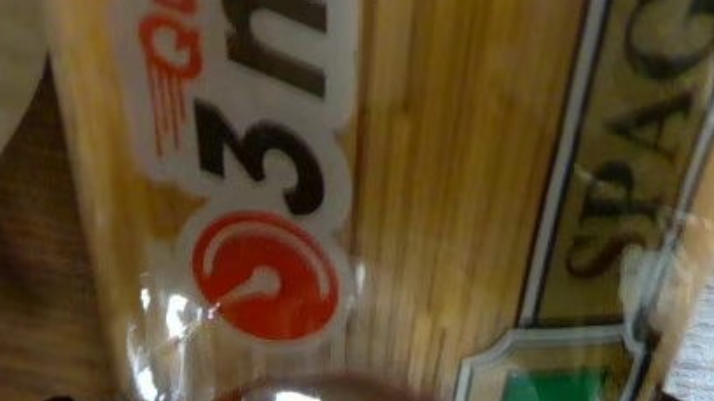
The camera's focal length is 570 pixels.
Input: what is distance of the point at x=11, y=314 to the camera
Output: roughly 11.3 centimeters
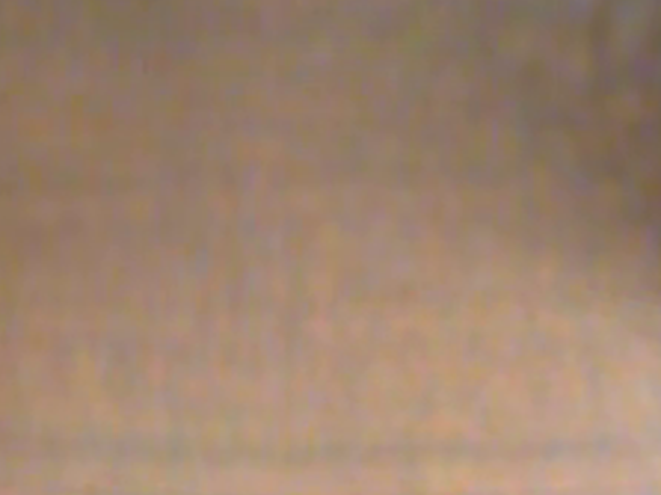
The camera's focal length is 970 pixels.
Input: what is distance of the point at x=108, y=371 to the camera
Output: roughly 44.8 centimeters
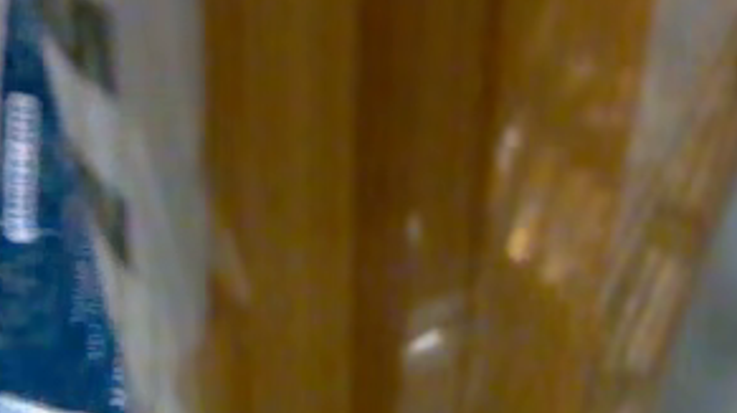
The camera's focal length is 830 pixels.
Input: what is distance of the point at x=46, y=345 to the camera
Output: roughly 15.1 centimeters
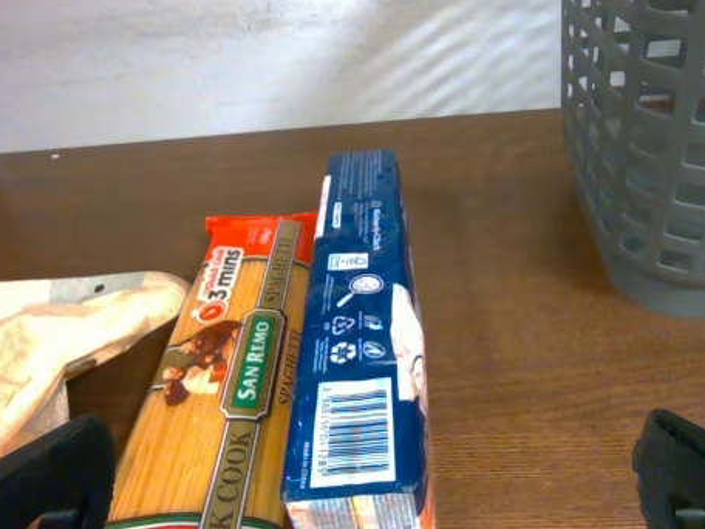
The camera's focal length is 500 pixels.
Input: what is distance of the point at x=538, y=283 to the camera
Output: roughly 34.8 centimeters
